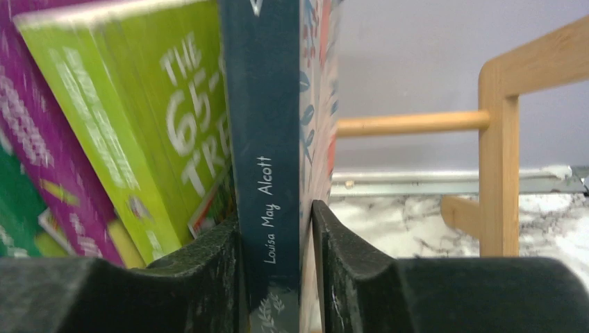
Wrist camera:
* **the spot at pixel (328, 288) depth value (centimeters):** 10
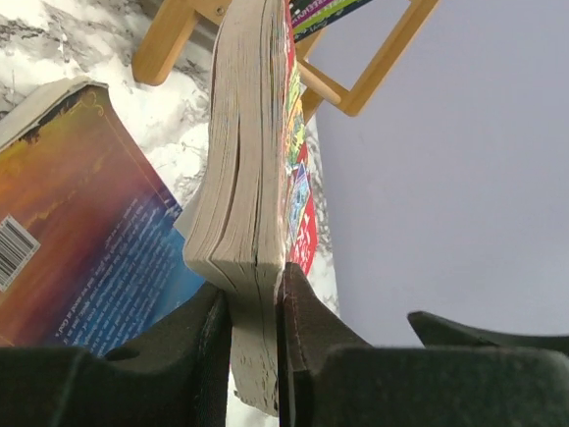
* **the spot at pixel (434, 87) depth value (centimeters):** 78
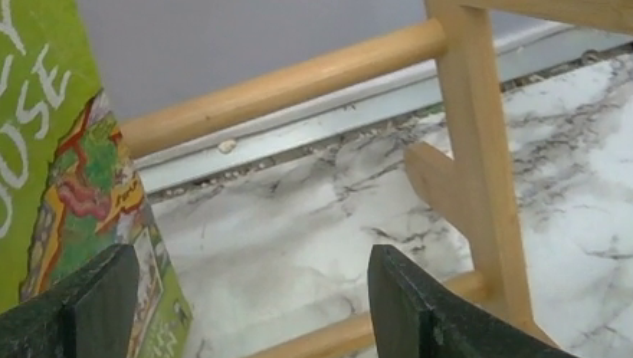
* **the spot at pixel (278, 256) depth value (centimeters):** 34
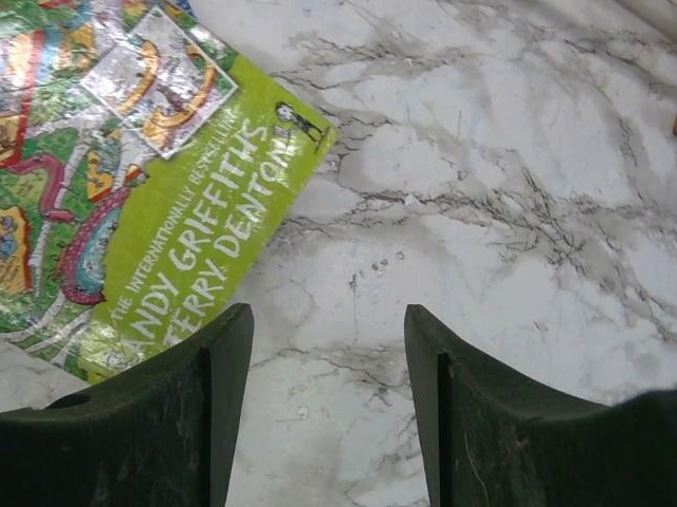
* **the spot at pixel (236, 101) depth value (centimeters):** 17
